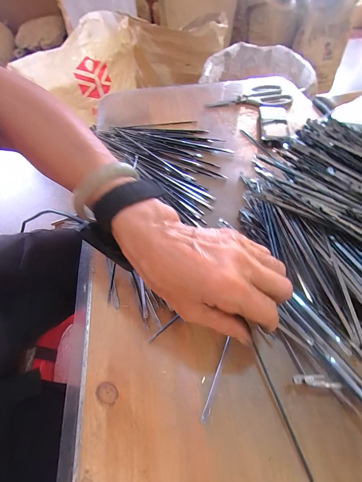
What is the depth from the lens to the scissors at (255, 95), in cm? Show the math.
Edges: (206, 104), (291, 105)
Physical size parallel to the image plane ≈ 19.6 cm
Size in pixels = √((291 − 206)² + (105 − 104)²) = 85 px
Focal length ≈ 220 px
Distance = focal length × physical size / size in pixels = 220 × 19.6 / 85 = 50.7 cm
